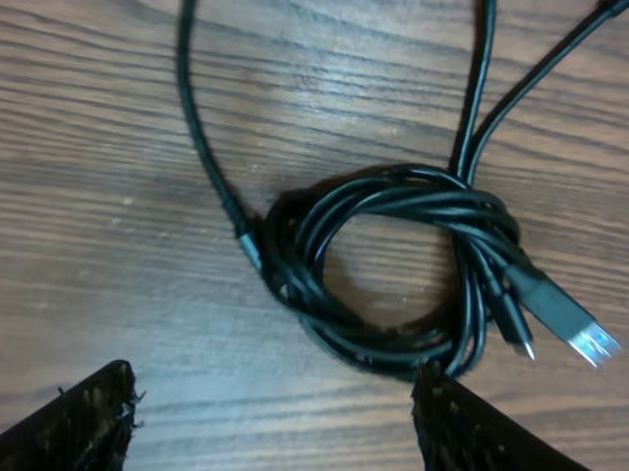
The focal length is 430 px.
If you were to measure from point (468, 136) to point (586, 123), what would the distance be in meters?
0.053

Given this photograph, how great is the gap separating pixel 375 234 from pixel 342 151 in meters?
0.040

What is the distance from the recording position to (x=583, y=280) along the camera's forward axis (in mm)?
210

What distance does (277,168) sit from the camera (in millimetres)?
175

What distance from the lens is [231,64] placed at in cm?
16.1

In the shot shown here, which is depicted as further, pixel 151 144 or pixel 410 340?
pixel 410 340

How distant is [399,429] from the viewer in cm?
22.2

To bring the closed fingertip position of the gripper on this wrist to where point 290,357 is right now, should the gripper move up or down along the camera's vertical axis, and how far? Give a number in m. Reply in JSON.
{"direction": "down", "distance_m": 0.024}

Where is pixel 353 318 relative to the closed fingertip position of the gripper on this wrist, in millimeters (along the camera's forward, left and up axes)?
(81, -24, 0)

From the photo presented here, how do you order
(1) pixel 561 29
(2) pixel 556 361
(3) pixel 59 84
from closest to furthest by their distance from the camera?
(3) pixel 59 84 < (1) pixel 561 29 < (2) pixel 556 361

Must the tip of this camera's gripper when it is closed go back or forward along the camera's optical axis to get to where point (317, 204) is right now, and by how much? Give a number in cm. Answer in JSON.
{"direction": "forward", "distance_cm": 6.9}

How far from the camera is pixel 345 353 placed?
0.182 metres

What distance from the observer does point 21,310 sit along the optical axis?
0.579 ft

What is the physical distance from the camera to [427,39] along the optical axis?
0.169m

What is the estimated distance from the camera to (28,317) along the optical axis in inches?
7.00

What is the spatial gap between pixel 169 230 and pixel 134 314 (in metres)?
0.043

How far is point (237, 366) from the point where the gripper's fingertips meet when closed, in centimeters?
11.1

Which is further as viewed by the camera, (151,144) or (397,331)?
(397,331)

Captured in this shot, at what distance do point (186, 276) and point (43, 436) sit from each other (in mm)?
126

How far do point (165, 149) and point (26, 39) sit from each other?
0.206 ft

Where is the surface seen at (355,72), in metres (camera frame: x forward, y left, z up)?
(0.168, -0.016, 0.064)

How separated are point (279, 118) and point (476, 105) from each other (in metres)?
0.079

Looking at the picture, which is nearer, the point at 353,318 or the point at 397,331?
the point at 353,318

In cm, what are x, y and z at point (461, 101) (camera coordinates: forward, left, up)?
(17.8, -5.9, 5.5)

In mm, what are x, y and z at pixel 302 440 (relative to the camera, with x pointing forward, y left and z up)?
(216, 7, -104)

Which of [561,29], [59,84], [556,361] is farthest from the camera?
[556,361]

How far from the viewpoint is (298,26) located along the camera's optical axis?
0.161 m
